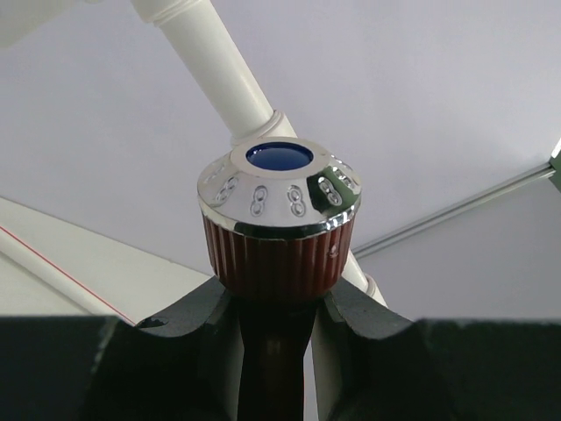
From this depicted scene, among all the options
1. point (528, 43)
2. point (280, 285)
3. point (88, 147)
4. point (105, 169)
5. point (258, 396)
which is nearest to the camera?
point (280, 285)

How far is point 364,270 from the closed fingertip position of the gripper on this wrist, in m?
0.951

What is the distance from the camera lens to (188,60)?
0.491 ft

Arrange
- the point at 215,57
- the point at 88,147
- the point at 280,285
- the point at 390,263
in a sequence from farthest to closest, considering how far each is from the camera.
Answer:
the point at 390,263 > the point at 88,147 > the point at 215,57 > the point at 280,285

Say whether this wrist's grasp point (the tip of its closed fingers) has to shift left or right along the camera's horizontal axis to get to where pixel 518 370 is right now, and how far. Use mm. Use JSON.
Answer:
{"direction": "right", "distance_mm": 23}

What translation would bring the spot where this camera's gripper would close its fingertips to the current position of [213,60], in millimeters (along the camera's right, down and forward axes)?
(-29, -85, 1)

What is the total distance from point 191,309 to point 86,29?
1.145ft

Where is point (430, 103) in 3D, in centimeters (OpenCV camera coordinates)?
(25.5, -19.4, 58.9)

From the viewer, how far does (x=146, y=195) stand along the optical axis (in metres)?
0.555

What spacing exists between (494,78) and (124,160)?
0.619 m

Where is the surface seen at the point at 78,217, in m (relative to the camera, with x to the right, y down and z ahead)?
(-0.329, 0.003, 0.549)

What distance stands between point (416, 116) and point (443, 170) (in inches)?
10.49

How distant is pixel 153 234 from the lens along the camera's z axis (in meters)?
0.656

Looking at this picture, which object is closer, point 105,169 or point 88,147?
point 88,147

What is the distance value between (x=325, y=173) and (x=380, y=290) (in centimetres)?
100.0

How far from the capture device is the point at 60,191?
0.491 meters

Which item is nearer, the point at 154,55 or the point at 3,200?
the point at 154,55

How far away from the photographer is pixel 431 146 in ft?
2.334

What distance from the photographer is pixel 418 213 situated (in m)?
0.999

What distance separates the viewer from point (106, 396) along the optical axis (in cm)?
3.4

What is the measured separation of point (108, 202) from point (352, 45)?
42.7 centimetres

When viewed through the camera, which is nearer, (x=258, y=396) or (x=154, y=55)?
(x=258, y=396)

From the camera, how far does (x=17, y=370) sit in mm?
31

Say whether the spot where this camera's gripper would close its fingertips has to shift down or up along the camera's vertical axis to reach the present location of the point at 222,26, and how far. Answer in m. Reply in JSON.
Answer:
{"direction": "up", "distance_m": 0.101}

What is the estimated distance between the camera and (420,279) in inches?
38.69

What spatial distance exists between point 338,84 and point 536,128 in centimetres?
60.4

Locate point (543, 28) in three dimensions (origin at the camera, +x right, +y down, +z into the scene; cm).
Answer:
(39.8, -28.5, 51.9)
